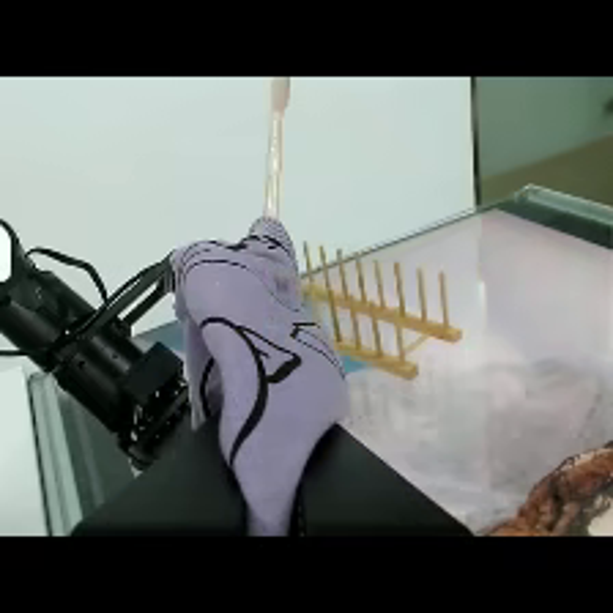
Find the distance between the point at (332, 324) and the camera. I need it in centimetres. Around 105.6 centimetres.
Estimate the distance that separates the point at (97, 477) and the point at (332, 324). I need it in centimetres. Around 45.9 centimetres.
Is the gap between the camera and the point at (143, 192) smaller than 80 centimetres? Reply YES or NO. NO.
